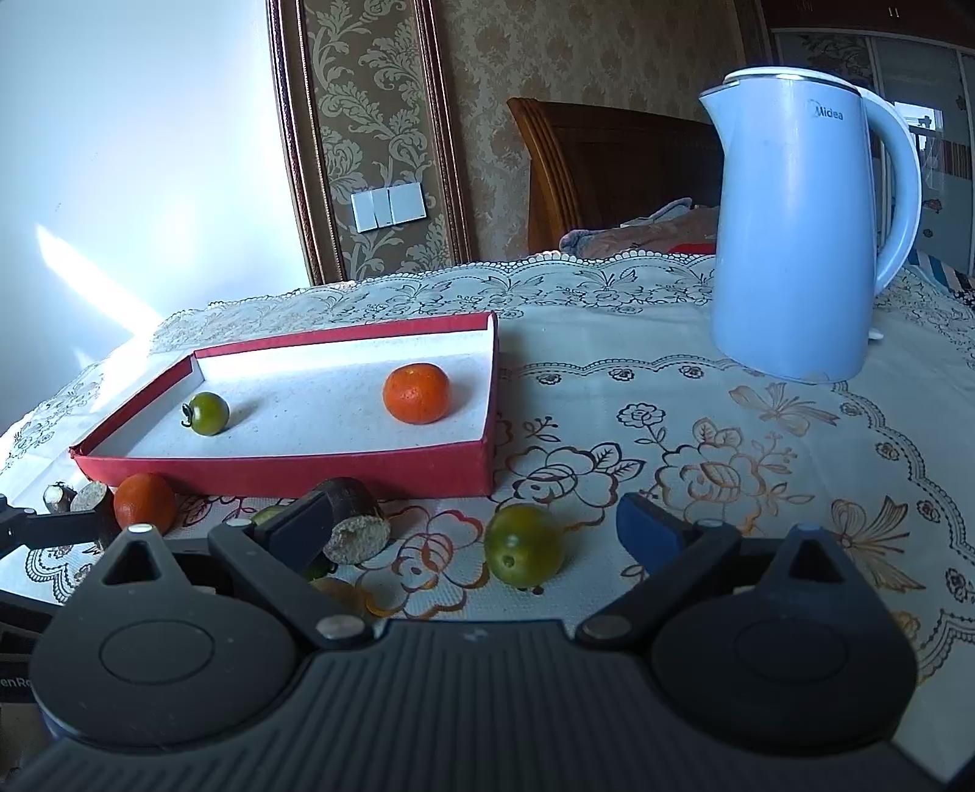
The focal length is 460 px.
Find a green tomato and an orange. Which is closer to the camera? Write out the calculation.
Green tomato: pixel (523, 540), depth ≈ 16.1 cm
Orange: pixel (418, 388), depth ≈ 27.6 cm
Compare the depths: 16.1 < 27.6
Answer: green tomato
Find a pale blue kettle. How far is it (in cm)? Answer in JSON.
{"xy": [800, 270], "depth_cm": 25.2}
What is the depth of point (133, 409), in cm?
32.2
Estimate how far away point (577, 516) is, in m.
0.202
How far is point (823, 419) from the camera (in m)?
0.225
